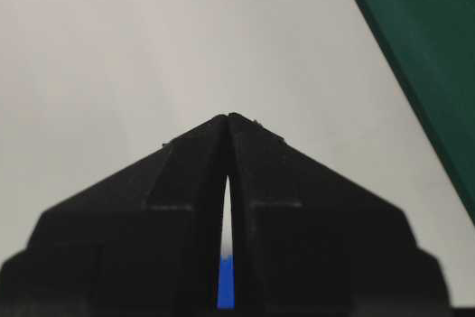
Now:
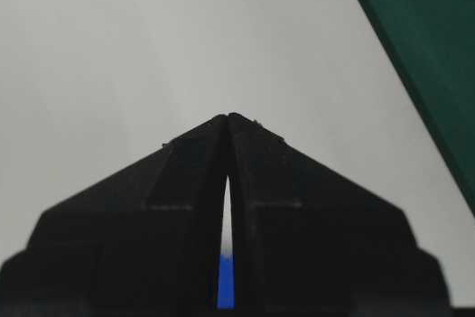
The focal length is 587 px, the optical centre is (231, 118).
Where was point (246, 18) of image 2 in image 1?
[245, 19]
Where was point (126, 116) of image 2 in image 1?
[125, 117]
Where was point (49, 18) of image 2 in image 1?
[47, 18]
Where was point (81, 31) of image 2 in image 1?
[79, 31]
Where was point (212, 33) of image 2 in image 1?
[210, 34]
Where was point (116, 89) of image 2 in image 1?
[114, 90]
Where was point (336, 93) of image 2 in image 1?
[334, 94]
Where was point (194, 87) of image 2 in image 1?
[192, 88]
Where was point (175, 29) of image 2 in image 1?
[173, 30]
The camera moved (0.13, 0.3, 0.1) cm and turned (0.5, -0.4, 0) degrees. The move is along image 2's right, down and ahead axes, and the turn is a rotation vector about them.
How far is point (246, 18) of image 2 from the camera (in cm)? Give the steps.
Same point in image 1: (245, 19)
Lens distortion: small
Corrected for the turn = (245, 19) rotated by (-0.5, 0.4, 0) degrees = (249, 24)
Disparity in y = 24 - 18 = 6 px, too small to triangulate
Depth by eye ≈ 33.2 cm
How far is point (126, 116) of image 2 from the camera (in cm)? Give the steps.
Same point in image 1: (125, 117)
Lens distortion: small
Corrected for the turn = (125, 117) rotated by (-0.5, 0.4, 0) degrees = (129, 122)
Disparity in y = 122 - 116 = 6 px, too small to triangulate
Depth by eye ≈ 31.7 cm
